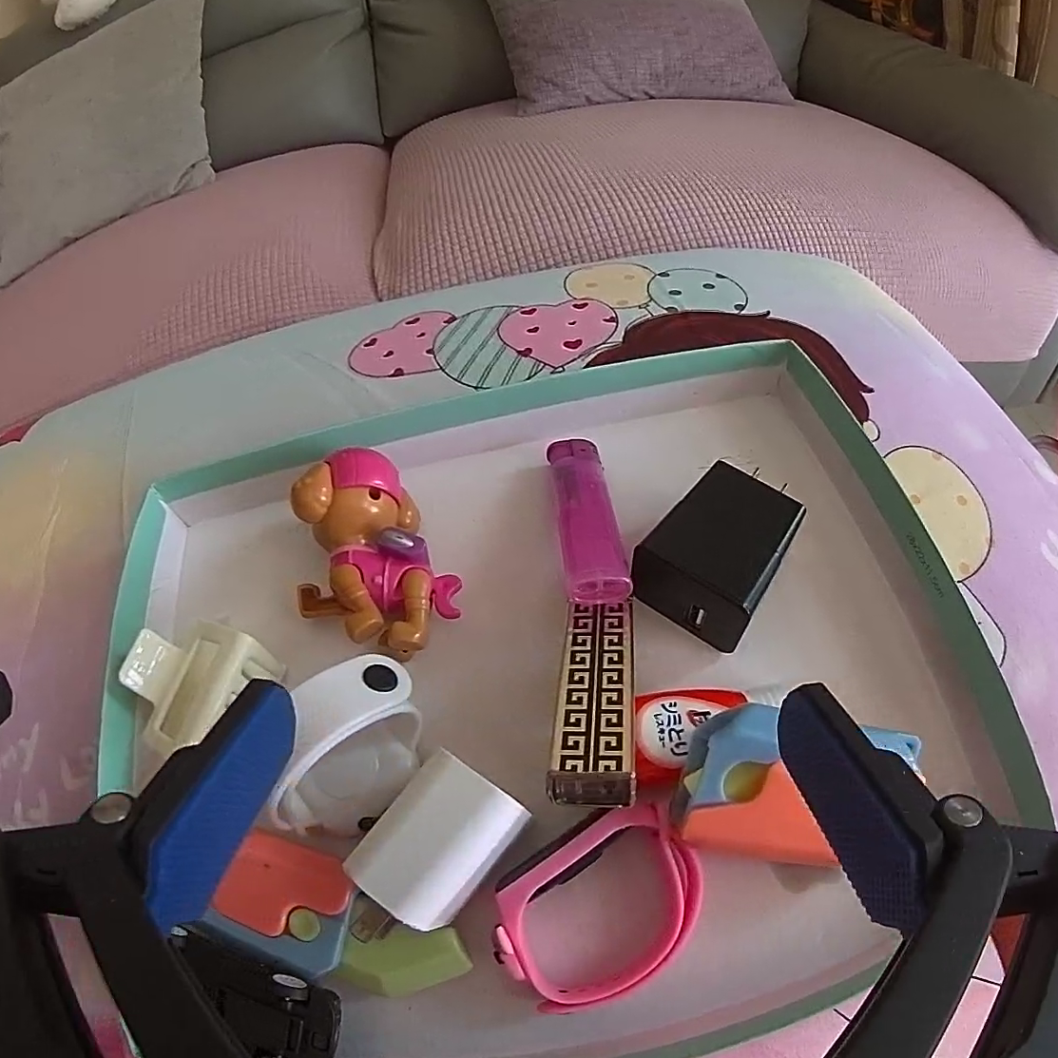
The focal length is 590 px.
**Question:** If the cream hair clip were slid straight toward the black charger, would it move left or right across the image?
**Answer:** right

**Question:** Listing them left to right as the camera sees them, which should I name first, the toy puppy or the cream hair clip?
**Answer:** the cream hair clip

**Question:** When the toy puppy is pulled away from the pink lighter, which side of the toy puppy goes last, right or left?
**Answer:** right

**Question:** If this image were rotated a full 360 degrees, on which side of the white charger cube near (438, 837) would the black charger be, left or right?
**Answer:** right

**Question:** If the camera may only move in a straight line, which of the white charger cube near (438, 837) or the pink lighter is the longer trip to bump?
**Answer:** the pink lighter

